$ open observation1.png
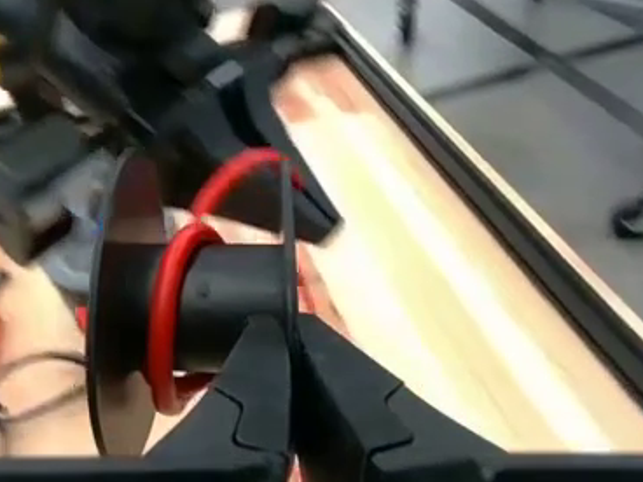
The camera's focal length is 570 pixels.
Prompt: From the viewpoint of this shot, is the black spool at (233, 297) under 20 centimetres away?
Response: yes

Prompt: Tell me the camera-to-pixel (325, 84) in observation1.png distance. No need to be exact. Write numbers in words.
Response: sixty-six centimetres

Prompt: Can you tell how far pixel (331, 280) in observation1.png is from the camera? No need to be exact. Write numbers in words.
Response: forty-six centimetres

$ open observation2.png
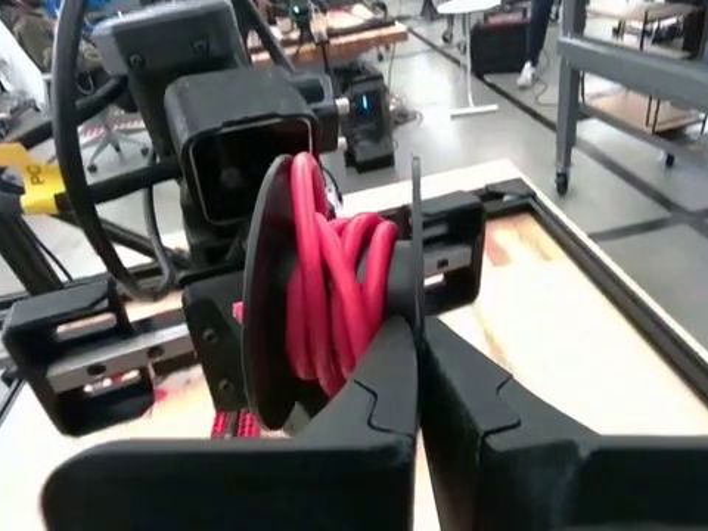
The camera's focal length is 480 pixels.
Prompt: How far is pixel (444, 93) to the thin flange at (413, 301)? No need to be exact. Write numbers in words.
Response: four hundred eight centimetres

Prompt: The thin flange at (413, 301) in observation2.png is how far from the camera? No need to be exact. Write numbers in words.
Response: ten centimetres

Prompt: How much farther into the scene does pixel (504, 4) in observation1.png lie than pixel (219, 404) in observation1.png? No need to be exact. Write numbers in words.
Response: two hundred forty-one centimetres

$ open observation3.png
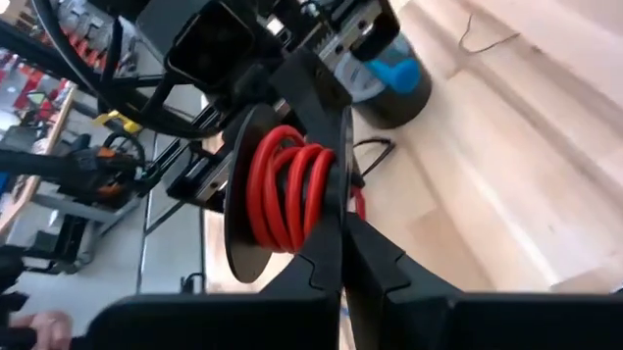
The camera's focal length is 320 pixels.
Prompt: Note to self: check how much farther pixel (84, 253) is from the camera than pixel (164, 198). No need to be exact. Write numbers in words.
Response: forty-eight centimetres

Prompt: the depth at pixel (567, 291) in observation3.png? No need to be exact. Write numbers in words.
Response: twenty-five centimetres

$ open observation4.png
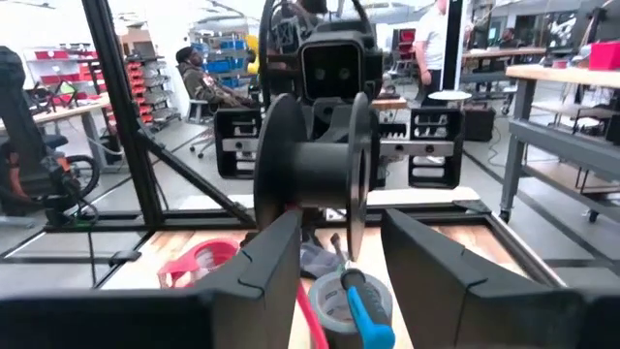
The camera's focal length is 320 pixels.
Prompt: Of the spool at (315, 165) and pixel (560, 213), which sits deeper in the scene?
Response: pixel (560, 213)

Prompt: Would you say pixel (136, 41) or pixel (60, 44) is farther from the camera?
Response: pixel (136, 41)

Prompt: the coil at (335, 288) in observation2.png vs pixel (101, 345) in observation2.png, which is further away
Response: pixel (101, 345) in observation2.png

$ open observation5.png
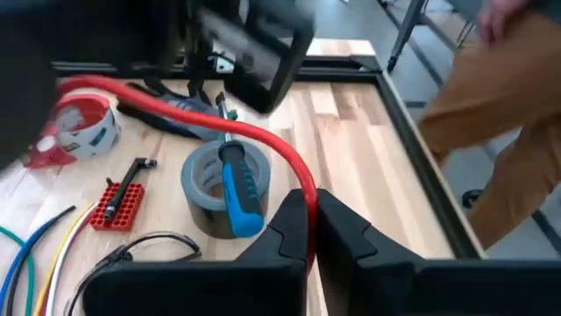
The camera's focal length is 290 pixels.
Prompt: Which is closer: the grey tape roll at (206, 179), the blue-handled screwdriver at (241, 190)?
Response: the blue-handled screwdriver

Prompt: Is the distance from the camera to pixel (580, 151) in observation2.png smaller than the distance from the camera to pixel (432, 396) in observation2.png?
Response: no

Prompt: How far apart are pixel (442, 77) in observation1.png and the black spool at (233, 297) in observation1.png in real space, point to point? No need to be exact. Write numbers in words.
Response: two hundred fourteen centimetres

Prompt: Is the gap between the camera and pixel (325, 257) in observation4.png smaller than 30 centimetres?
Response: no

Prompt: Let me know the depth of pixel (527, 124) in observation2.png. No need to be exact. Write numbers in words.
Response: three hundred five centimetres

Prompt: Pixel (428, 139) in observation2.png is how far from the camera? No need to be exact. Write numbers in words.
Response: three hundred fifteen centimetres

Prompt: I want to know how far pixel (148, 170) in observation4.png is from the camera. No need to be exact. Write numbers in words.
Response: sixty-eight centimetres

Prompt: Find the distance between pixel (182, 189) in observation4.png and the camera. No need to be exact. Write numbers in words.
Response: three hundred ten centimetres

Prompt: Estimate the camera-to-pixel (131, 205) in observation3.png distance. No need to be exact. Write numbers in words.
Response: three hundred six centimetres

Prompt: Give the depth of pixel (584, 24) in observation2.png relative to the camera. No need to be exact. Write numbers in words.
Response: one hundred eighty-five centimetres

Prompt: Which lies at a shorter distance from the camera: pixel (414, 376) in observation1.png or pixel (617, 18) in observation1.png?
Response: pixel (414, 376) in observation1.png

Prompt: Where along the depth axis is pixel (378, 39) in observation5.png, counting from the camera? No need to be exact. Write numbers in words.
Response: two hundred forty-seven centimetres

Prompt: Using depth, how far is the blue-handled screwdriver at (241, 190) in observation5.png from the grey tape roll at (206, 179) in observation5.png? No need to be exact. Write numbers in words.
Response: ten centimetres

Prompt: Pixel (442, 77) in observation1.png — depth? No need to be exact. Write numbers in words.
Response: two hundred twelve centimetres

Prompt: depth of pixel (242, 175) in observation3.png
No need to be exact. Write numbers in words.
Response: eleven centimetres

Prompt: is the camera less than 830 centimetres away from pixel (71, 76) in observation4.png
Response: yes

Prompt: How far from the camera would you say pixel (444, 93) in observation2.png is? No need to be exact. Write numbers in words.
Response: three hundred eighty-six centimetres

